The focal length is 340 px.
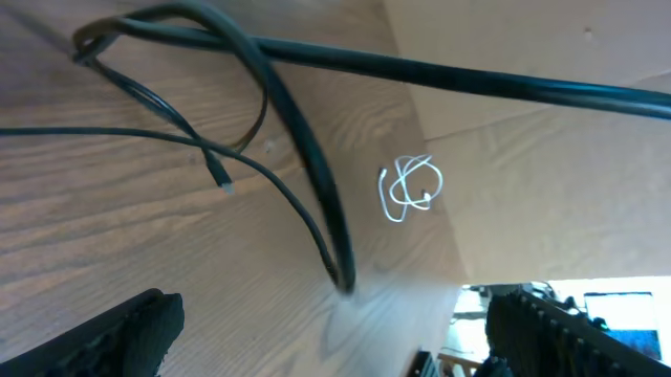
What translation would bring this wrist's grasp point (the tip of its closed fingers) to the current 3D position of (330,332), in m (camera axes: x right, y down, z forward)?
(-0.008, 0.149, 0.337)

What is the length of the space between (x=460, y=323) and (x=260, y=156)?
8.579 feet

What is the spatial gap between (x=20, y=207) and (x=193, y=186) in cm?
12.2

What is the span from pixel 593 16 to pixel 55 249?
2.784ft

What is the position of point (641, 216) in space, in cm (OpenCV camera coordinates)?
(61.4, 5.5, 68.2)

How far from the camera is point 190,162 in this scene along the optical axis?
12.45 inches

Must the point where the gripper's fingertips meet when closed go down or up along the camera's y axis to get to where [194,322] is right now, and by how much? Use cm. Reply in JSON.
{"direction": "down", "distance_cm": 8.0}

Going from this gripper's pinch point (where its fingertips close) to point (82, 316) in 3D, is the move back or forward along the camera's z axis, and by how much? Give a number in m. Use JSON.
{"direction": "forward", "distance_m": 0.132}

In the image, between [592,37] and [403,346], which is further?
[592,37]

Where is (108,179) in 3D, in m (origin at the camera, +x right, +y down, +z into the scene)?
(-0.174, -0.007, 0.256)

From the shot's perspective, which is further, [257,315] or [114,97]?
[257,315]

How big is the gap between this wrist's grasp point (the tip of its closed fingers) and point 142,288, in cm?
22.9

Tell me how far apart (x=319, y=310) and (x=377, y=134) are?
0.356 m

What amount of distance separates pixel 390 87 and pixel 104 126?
0.597 m

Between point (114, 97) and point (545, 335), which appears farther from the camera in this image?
point (114, 97)

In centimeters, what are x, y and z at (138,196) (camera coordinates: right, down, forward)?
(-16.0, 0.6, 27.2)

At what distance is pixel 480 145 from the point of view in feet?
2.597

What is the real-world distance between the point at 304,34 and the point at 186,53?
0.746 feet

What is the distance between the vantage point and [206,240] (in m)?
0.314

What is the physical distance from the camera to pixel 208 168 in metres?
0.330

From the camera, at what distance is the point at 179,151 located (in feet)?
1.015

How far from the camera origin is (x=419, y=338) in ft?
2.085

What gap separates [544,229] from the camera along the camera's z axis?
0.782 meters

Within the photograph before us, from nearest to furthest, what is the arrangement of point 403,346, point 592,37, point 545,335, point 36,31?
1. point 545,335
2. point 36,31
3. point 403,346
4. point 592,37

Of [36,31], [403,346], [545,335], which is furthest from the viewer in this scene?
[403,346]

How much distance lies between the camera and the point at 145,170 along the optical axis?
0.920 feet

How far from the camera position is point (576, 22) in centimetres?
63.4
